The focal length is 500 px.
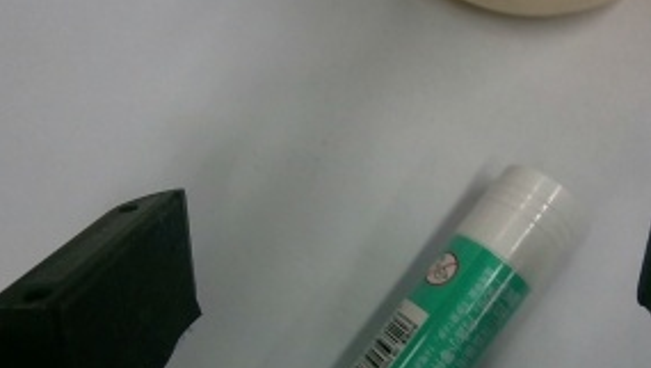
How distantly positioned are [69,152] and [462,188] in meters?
0.130

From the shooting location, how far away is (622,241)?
141 millimetres

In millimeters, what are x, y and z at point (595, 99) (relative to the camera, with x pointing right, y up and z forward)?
(87, 27, 153)

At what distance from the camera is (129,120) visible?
17.3 centimetres

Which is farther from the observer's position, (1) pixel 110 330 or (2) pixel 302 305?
(2) pixel 302 305

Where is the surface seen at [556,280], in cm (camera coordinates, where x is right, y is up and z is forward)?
(6.9, -2.9, 14.1)

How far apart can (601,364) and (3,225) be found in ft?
0.624

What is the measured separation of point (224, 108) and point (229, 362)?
0.081m

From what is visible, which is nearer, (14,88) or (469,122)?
(469,122)

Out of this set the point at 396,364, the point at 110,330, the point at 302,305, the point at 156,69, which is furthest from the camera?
the point at 156,69

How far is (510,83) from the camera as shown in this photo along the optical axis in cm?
15.9

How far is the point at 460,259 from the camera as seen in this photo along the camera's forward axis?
125 mm

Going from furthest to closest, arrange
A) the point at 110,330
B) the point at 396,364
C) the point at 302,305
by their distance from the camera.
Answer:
the point at 302,305 > the point at 396,364 > the point at 110,330

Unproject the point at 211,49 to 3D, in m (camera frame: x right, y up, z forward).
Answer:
(-0.039, 0.046, 0.176)

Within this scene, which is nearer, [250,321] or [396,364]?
[396,364]

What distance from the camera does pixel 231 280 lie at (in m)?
0.155

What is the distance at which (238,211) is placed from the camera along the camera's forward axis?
16.0 centimetres

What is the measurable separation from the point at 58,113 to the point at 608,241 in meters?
0.184

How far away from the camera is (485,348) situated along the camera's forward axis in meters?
0.123

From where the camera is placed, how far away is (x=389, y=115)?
0.529ft

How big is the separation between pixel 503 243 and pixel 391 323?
35 millimetres

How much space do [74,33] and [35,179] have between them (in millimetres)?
54

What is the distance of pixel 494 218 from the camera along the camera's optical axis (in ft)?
0.414
